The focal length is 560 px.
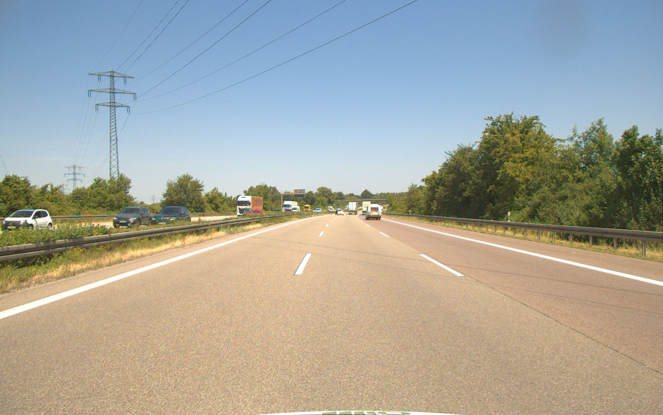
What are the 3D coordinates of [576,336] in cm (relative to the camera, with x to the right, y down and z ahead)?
(286, 150, 666)

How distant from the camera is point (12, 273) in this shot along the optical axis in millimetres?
11290

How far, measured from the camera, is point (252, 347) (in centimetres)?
604

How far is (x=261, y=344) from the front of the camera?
20.3 feet

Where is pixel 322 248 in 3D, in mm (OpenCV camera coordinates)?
(-550, 1542, 20430)

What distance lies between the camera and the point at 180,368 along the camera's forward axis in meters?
5.30

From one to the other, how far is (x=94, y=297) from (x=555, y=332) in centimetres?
723

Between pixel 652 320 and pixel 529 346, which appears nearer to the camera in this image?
pixel 529 346

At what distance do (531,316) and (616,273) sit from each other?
6530 millimetres

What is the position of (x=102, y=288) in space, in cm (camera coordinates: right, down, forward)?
(-439, 151, 1044)

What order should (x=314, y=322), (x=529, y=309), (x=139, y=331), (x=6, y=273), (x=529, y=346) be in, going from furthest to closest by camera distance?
(x=6, y=273) > (x=529, y=309) > (x=314, y=322) > (x=139, y=331) > (x=529, y=346)

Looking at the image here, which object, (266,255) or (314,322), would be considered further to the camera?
(266,255)

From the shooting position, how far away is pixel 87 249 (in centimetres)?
1583

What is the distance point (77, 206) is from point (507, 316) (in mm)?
69107

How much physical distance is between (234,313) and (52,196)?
5922 centimetres

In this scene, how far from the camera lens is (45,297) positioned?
943 cm

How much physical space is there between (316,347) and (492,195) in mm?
50821

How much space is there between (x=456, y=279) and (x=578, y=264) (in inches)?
197

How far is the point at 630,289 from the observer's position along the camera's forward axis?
10.4 m

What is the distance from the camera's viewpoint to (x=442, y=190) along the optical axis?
72334 millimetres

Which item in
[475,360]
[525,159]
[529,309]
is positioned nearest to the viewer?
[475,360]

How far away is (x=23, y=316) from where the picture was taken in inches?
304
